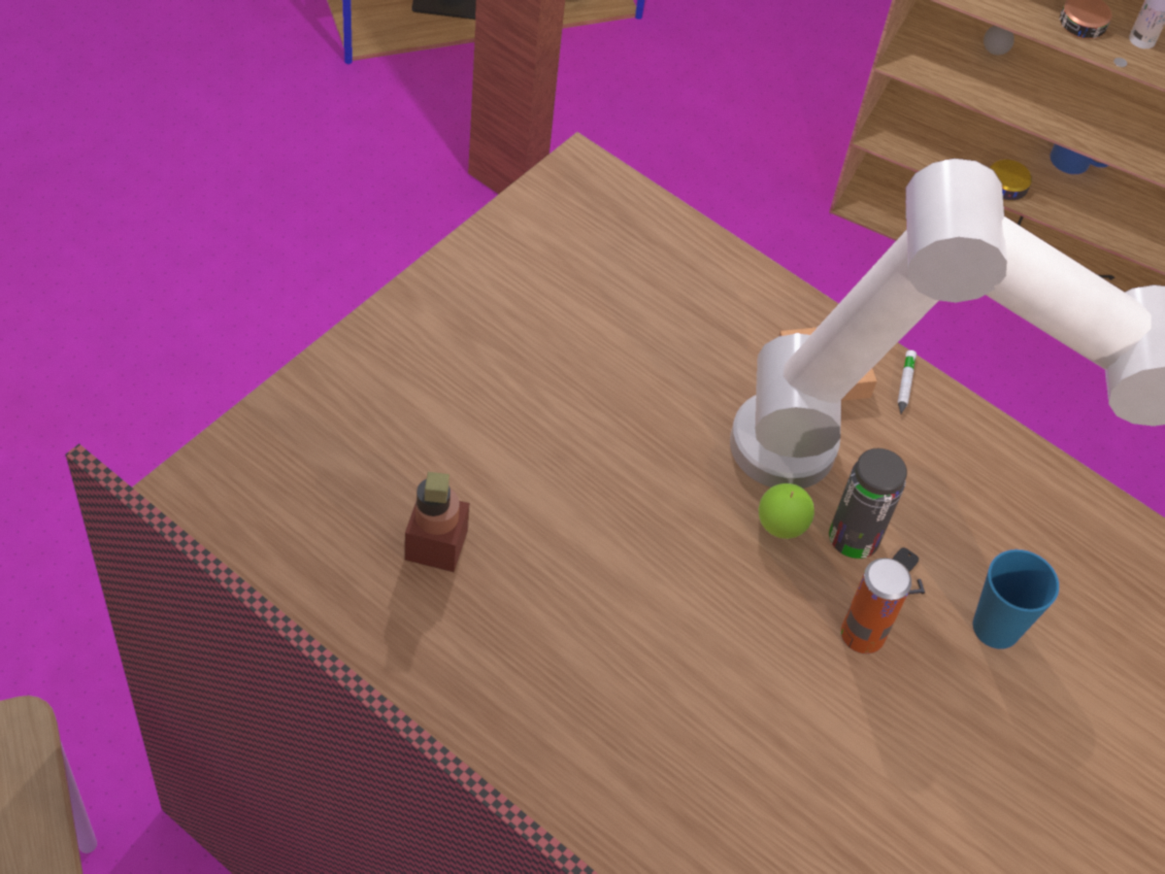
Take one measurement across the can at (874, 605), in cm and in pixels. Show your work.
Physical size ≈ 5.1 cm
Endpoints: (854, 597), (897, 615)
Size in pixels = √((897 - 854)² + (615 - 597)²) = 47 px
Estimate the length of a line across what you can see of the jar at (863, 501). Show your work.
Physical size ≈ 6.1 cm
Endpoints: (843, 493), (892, 513)
Size in pixels = √((892 - 843)² + (513 - 493)²) = 53 px
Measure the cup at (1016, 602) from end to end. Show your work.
Physical size ≈ 11.6 cm
Endpoints: (1002, 647), (1032, 553)
Size in pixels = √((1032 - 1002)² + (647 - 553)²) = 99 px
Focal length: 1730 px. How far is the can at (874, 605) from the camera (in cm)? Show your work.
Depth = focal length · physical size / size in pixels = 1730 · 5.1 / 47 = 187.7 cm
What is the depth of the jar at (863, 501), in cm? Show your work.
Depth = focal length · physical size / size in pixels = 1730 · 6.1 / 53 = 199.1 cm
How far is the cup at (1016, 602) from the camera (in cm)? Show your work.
Depth = focal length · physical size / size in pixels = 1730 · 11.6 / 99 = 202.7 cm
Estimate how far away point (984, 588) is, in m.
1.966
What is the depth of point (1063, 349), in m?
3.420
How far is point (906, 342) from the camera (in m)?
3.395
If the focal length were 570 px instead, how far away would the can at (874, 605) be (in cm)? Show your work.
Depth = focal length · physical size / size in pixels = 570 · 5.1 / 47 = 61.9 cm
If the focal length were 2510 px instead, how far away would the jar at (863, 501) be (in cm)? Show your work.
Depth = focal length · physical size / size in pixels = 2510 · 6.1 / 53 = 288.9 cm
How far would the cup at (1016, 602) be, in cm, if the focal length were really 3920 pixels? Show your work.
Depth = focal length · physical size / size in pixels = 3920 · 11.6 / 99 = 459.3 cm
